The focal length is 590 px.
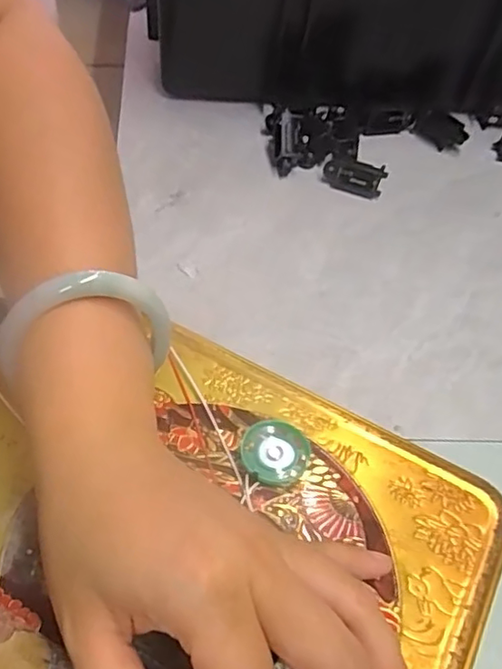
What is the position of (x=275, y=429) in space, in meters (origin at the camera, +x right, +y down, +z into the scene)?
(0.009, 0.041, 0.244)

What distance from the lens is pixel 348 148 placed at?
0.393 meters

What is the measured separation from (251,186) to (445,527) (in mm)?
232

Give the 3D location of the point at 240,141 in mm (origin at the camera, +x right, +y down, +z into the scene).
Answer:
(-10, -122, 408)

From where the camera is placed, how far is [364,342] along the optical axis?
307mm

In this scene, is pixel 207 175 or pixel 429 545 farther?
pixel 207 175

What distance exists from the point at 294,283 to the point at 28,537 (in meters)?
0.191

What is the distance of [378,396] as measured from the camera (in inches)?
11.38

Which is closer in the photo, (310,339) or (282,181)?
(310,339)

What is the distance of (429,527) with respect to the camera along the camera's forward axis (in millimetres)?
234

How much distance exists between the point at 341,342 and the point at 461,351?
61mm

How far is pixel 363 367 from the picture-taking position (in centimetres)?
29.9

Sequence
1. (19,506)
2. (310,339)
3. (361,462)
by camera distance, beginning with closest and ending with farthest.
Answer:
(19,506), (361,462), (310,339)

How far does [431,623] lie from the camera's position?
0.210 meters

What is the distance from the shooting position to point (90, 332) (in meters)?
0.210

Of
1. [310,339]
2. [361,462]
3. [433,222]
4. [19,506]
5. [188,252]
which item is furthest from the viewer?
[433,222]

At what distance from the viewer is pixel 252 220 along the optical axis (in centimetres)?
35.7

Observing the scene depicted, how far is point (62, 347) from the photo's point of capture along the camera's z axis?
204 mm

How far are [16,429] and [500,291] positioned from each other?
0.858ft

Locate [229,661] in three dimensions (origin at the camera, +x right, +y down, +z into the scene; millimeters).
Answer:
(-5, 86, 144)

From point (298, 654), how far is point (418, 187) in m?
0.312

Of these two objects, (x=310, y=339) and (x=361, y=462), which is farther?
(x=310, y=339)

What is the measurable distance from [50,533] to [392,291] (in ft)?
0.756
